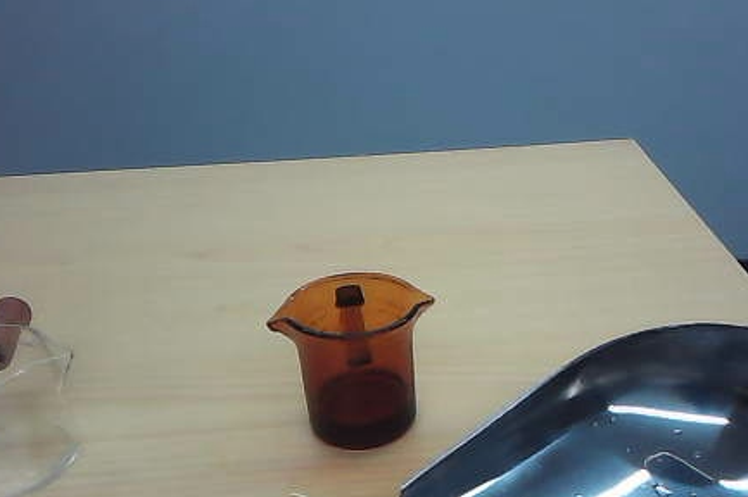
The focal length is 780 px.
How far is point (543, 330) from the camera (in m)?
0.427
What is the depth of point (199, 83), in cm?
165.3
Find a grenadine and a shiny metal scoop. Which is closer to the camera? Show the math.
Grenadine: at (363, 418), depth ≈ 34.1 cm
Shiny metal scoop: at (645, 496), depth ≈ 30.1 cm
Compare the depths: 30.1 < 34.1
Answer: shiny metal scoop
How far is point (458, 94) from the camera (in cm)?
169.7
